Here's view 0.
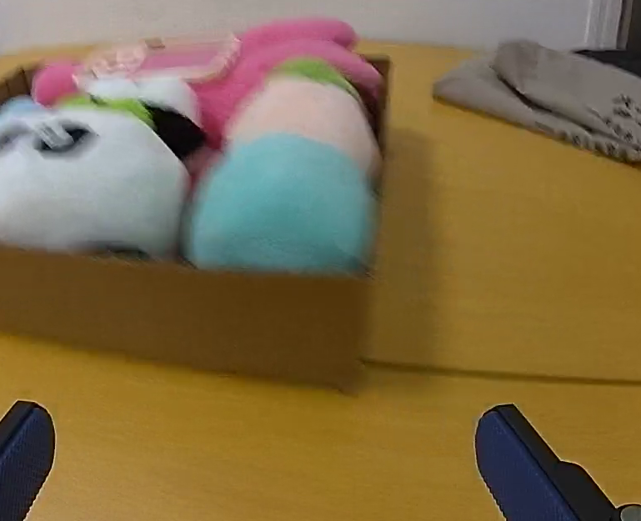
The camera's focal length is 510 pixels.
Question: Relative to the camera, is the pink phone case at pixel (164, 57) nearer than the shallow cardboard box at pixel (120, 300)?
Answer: no

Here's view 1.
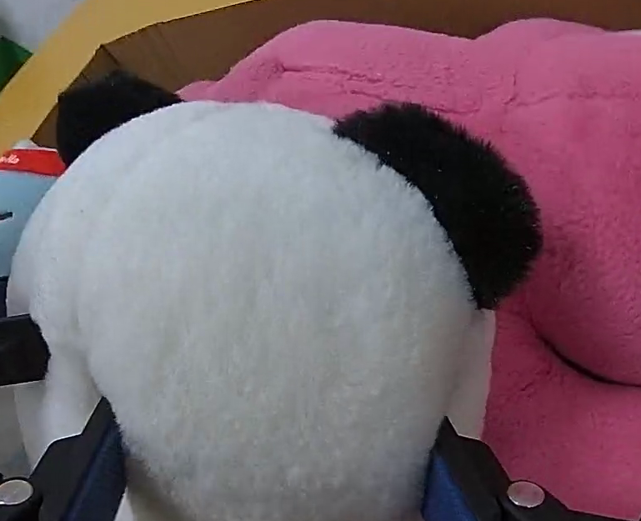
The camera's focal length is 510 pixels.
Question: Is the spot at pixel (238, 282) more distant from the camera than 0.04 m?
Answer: yes

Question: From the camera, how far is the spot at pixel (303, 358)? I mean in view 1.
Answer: 0.104 m

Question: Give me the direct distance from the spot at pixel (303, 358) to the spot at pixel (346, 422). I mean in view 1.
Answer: 0.016 m

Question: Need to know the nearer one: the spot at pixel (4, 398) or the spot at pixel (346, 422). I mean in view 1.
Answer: the spot at pixel (346, 422)

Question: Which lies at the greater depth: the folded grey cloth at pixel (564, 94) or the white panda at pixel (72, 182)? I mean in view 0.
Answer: the folded grey cloth

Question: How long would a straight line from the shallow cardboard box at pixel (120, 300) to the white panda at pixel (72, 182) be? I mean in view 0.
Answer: 0.067 m

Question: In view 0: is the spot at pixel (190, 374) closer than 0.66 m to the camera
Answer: yes

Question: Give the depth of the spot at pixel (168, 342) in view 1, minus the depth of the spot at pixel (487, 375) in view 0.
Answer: -0.180 m

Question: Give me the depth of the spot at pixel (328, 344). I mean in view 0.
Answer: 0.257 m

